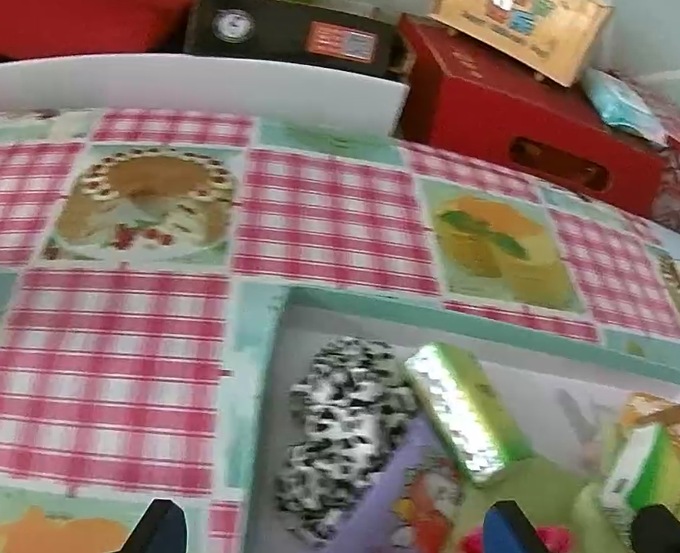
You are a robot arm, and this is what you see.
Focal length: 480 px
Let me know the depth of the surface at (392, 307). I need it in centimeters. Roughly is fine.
Its depth is about 23cm.

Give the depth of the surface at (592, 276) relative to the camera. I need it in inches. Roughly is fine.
14in.

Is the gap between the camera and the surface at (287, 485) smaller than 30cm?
Yes

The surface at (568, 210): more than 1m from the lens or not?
No

